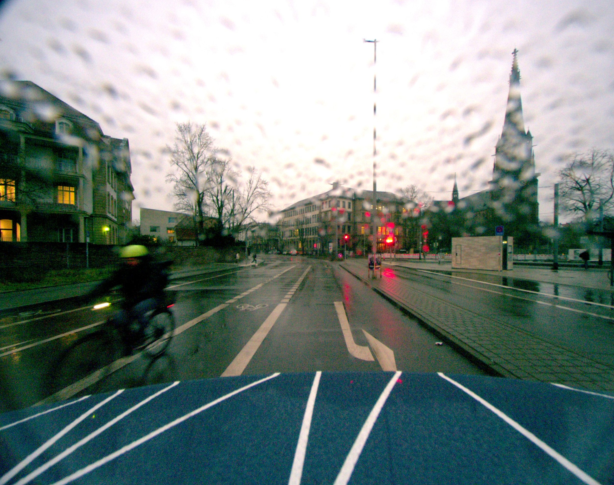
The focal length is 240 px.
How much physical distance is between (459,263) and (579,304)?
1381 centimetres

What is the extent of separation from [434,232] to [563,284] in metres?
58.4

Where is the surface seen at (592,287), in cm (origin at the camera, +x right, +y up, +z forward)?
(1328, -210, 1015)

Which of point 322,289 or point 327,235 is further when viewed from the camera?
point 327,235

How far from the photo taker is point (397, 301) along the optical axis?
6.84 metres

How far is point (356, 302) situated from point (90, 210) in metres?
39.1

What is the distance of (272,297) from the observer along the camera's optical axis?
890 centimetres

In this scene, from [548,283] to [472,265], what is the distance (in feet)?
26.3

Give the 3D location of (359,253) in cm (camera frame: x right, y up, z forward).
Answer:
(1614, -343, 7049)

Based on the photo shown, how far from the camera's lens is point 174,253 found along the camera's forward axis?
28.0 m

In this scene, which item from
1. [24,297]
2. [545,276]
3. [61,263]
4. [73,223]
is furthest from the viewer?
[73,223]

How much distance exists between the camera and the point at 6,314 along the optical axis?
23.4 feet

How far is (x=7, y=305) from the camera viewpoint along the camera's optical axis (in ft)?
26.4

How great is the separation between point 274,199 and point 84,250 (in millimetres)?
22018

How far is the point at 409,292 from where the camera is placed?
830 cm

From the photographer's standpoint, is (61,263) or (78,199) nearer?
(61,263)

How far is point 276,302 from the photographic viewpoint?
8.02 meters

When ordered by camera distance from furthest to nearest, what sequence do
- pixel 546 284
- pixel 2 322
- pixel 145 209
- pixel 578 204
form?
pixel 145 209
pixel 578 204
pixel 546 284
pixel 2 322

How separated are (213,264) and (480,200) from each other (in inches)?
1112

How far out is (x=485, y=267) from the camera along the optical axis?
18309 millimetres

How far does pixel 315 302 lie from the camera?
772 cm

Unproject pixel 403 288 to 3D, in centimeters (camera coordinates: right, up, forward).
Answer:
(385, -183, 913)

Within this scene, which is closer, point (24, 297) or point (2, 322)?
point (2, 322)
